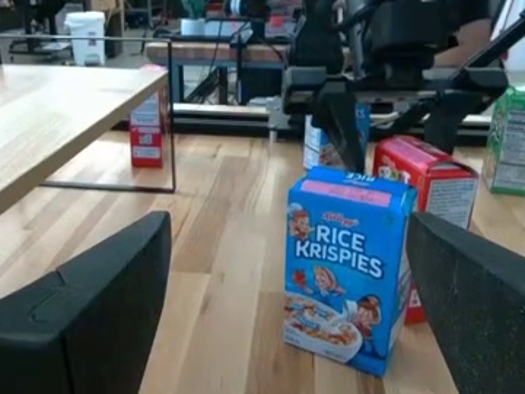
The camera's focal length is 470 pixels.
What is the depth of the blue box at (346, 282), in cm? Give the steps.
Physical span ≈ 13.0 cm
Opposite edges: (341, 362), (353, 173)
Span in the image = √((353 − 341)² + (362 − 173)²) = 189 px
Distance from the camera = focal length × physical span / span in the image = 470 × 13.0 / 189 = 32.3 cm
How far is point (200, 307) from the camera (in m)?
0.374
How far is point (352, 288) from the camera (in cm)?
29.7
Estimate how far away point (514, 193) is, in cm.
57.9
